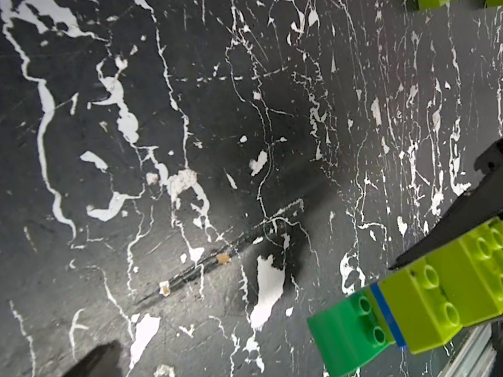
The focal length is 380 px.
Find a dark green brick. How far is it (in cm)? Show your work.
Pixel: (349, 336)
Opposite edges: (319, 349), (377, 320)
Span in the image = sqrt((377 - 319)^2 + (349 - 320)^2) = 65 px
Real span ≈ 3.1 cm
Depth = focal length * real span / span in the image = 380 * 3.1 / 65 = 18.1 cm
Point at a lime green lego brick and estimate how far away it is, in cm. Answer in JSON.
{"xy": [486, 264], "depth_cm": 16.6}
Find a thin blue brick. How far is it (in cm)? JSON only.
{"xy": [395, 331], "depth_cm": 17.3}
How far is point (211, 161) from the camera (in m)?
0.198
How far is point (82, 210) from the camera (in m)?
0.159
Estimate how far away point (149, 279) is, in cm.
18.1
